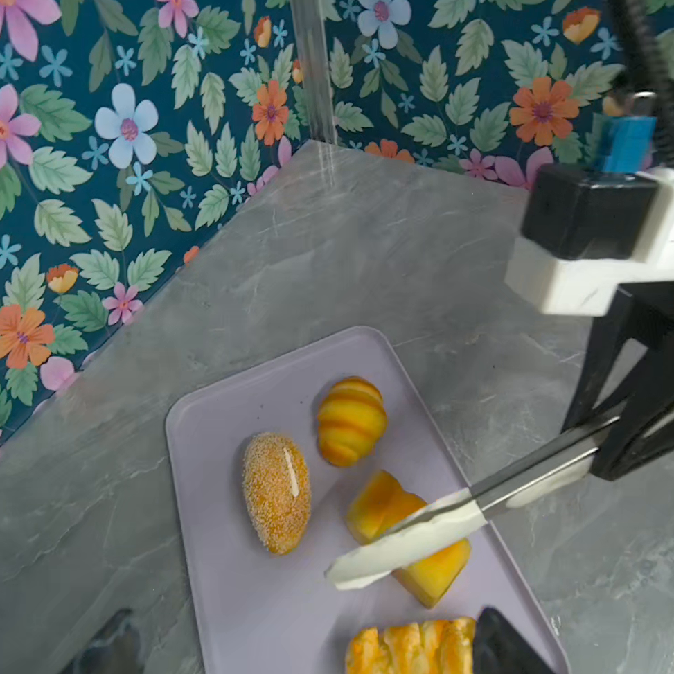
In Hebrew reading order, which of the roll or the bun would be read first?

the roll

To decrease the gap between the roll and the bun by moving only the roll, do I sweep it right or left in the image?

left

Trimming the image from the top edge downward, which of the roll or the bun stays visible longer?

the roll

